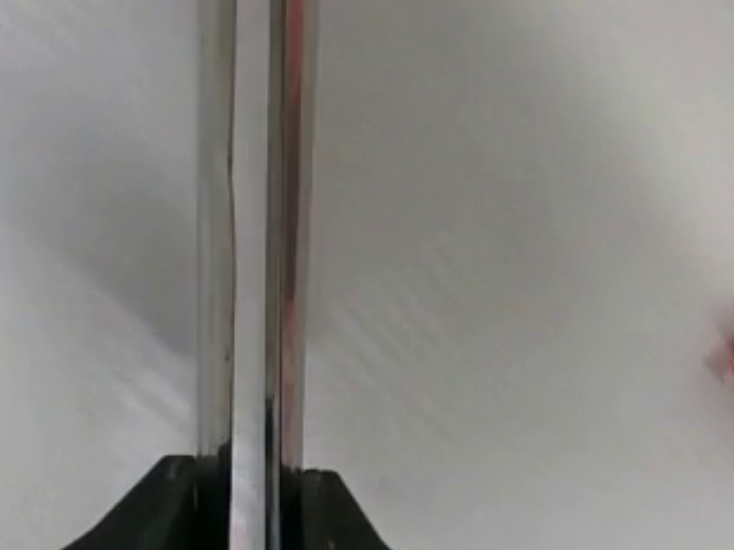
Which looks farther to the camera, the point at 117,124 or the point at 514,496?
the point at 514,496

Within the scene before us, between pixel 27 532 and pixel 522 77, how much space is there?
12.0 centimetres

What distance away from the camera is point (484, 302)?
0.164m

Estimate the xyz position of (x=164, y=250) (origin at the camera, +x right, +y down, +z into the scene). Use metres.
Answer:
(-0.033, -0.004, 0.149)

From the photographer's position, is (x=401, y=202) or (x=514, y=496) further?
(x=514, y=496)

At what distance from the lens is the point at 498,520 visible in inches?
7.36

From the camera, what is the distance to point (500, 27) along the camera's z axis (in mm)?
144

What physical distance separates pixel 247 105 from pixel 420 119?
0.088 feet

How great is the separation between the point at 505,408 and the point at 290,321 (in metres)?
0.046

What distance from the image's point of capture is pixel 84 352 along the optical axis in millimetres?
155

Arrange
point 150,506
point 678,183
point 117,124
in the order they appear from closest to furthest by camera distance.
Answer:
point 150,506 → point 117,124 → point 678,183

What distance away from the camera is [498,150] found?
0.499ft

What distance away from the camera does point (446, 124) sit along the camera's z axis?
14.9cm

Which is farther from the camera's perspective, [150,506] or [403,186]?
[403,186]

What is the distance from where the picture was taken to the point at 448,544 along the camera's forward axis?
0.188 metres

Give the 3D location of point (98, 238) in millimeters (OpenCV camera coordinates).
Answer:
(-43, -6, 147)

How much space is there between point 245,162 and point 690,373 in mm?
93

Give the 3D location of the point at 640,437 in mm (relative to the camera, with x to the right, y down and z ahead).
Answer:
(53, 32, 183)

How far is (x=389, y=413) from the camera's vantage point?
0.171m

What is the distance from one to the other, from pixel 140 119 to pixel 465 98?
0.049 meters

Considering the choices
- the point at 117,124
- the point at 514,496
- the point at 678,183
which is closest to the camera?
the point at 117,124

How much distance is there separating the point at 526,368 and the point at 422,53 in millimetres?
61

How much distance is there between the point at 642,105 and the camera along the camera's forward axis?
0.501 feet
